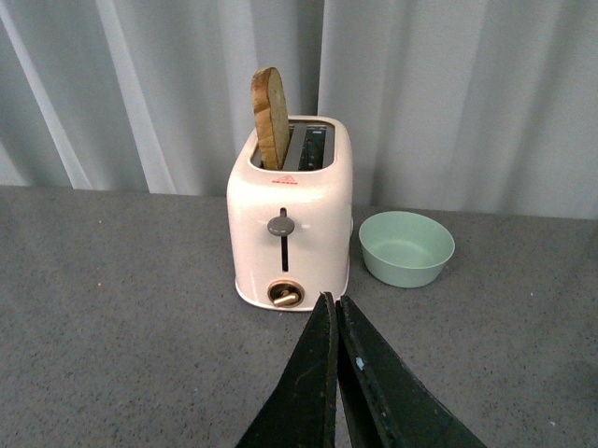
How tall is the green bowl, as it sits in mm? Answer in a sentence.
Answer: The green bowl rises 49 mm from the table.
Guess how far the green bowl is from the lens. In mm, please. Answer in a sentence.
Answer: The green bowl sits 533 mm from the camera.
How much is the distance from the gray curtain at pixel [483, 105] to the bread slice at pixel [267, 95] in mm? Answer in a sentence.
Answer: The bread slice at pixel [267, 95] lies at a distance from the gray curtain at pixel [483, 105] of about 333 mm.
